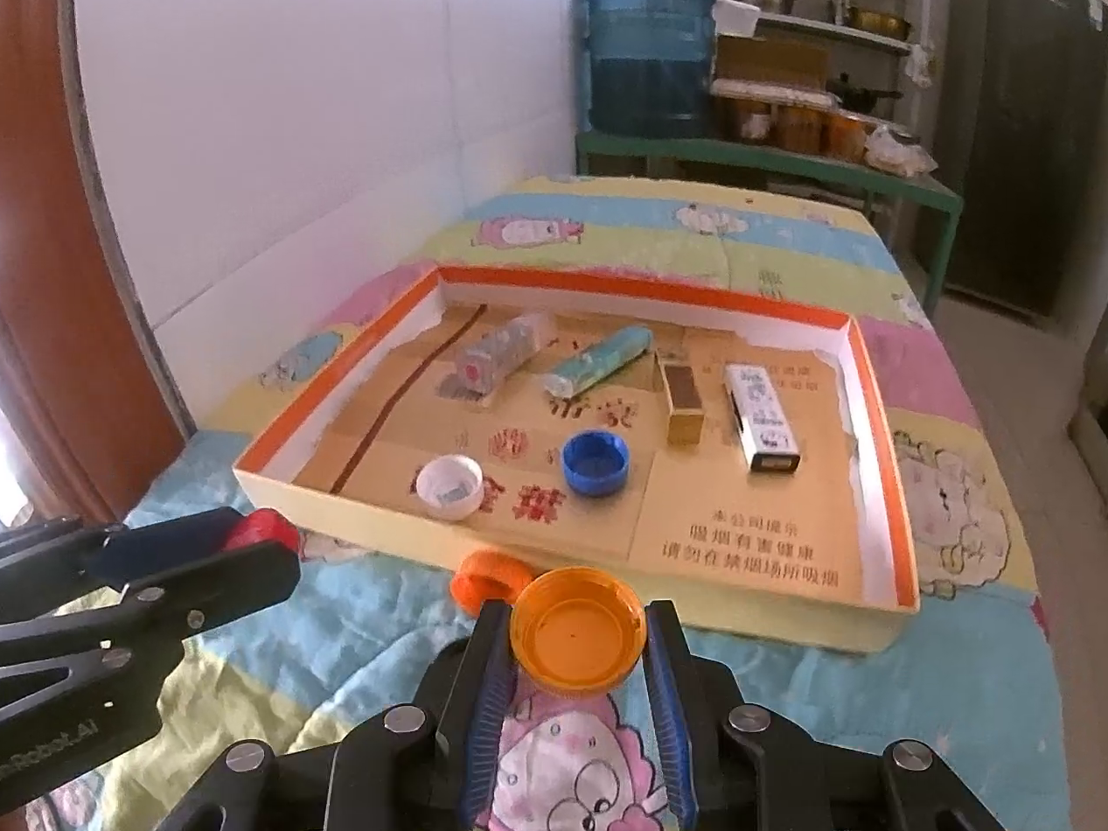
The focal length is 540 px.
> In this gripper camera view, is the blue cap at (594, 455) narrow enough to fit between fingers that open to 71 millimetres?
Yes.
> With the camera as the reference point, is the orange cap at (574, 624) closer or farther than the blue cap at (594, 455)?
Closer.
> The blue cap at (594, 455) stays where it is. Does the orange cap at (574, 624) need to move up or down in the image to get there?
Up.
